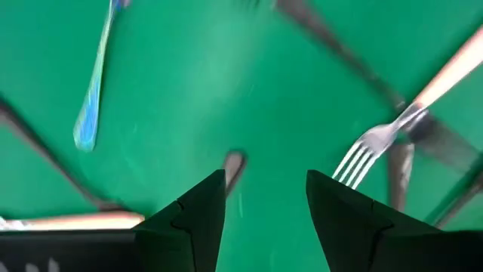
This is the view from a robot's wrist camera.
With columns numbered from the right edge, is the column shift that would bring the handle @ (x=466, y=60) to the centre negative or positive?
positive

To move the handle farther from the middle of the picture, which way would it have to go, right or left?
right

